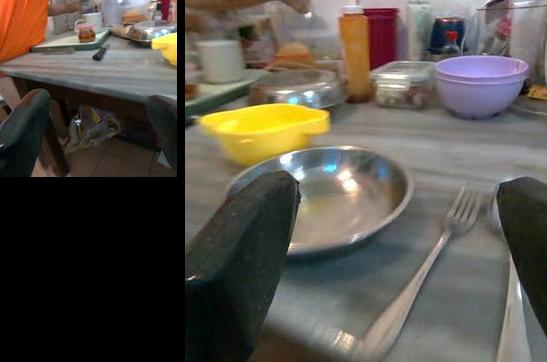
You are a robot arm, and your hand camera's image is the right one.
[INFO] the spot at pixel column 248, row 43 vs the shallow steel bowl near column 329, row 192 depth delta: 53.1 cm.
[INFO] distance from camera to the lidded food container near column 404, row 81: 49.8 cm.
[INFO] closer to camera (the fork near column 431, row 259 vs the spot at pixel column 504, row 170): The fork near column 431, row 259.
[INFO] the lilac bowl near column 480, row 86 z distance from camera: 41.9 cm.
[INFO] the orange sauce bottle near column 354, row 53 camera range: 53.8 cm.
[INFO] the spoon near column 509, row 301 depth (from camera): 18.0 cm.
